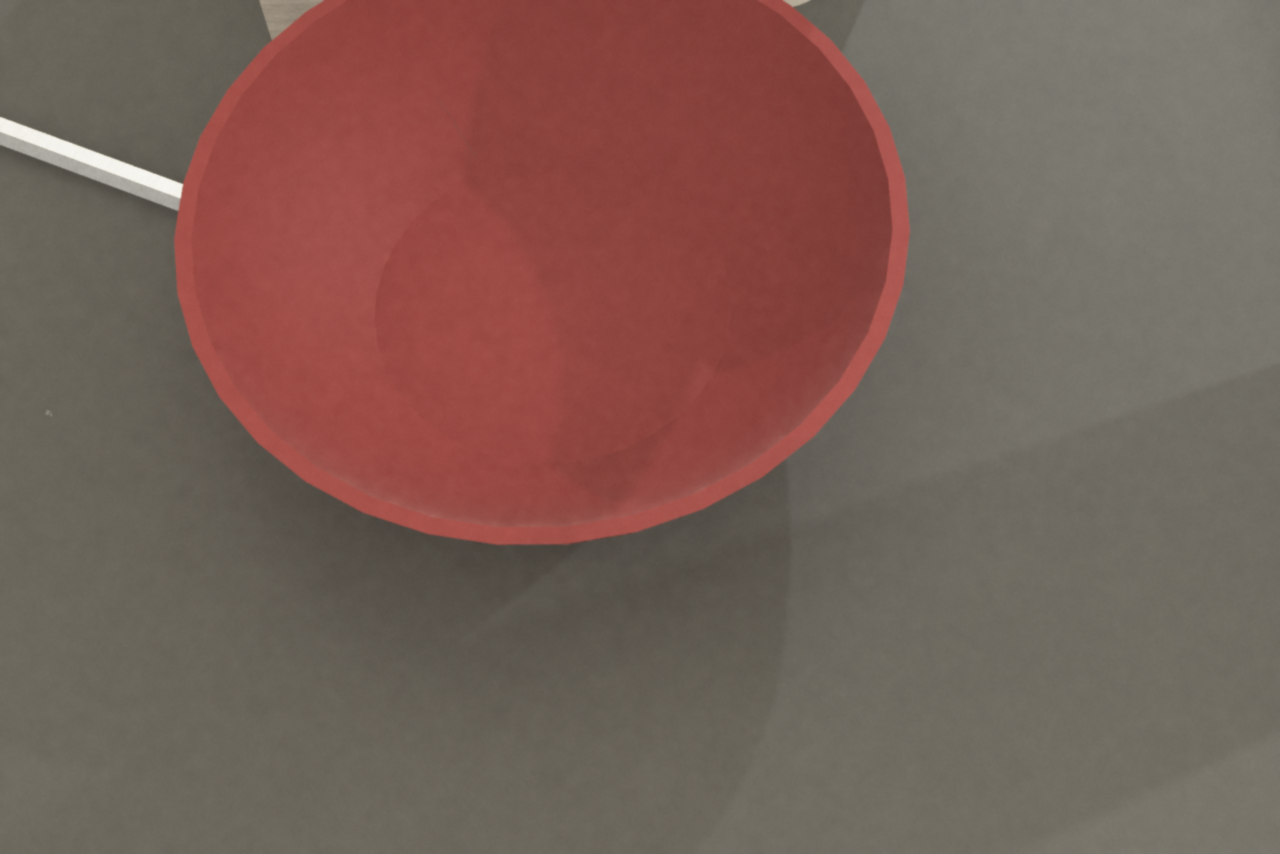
- Camera distance of the bowl at (541,255) in m? Reply in plain English.
- About 0.336 meters from the camera.
- For this image, determine the depth of the point at (434,272). (Unit: m) Reply in plain English.
- I'd say 0.335 meters.
- What is the distance between the bowl at (541,255) and the point at (434,272), measured point to point in m? Reply in plain English.
- ~0.021 meters
- distance from camera to the point at (654,191) in m? Reply in plain English.
- The camera is 0.343 meters from the point at (654,191).
- How far apart are the point at (654,191) and the point at (255,0) in real space, point to point in m? Reply in plain English.
- approx 0.102 meters
- Which is closest to the camera between the point at (742,458) and the point at (449,52)? Reply in plain English.
- The nearer one is the point at (742,458).
- Does the point at (255,0) fall at a range of less than 0.6 meters from the camera? Yes or no?
- yes
